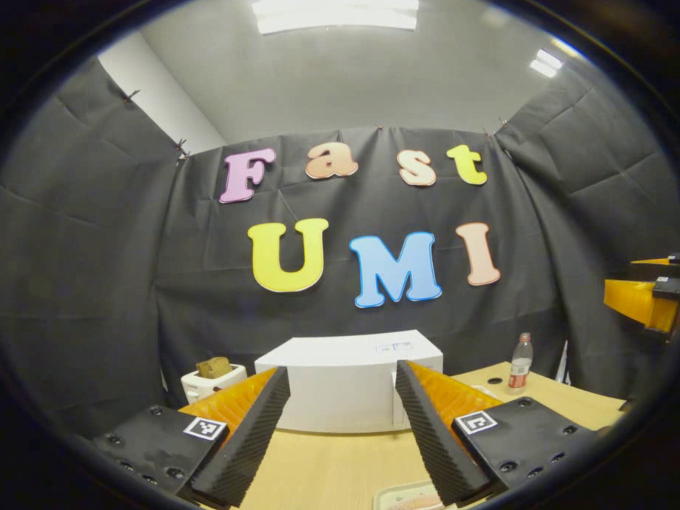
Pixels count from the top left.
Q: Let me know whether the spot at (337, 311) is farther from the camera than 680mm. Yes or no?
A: yes
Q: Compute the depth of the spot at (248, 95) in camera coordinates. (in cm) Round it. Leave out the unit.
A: 177
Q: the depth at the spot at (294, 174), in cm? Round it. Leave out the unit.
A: 114
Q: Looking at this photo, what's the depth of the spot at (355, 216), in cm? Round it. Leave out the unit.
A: 103
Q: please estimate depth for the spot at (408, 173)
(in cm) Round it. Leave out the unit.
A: 111
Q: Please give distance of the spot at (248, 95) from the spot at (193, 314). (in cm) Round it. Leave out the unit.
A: 238
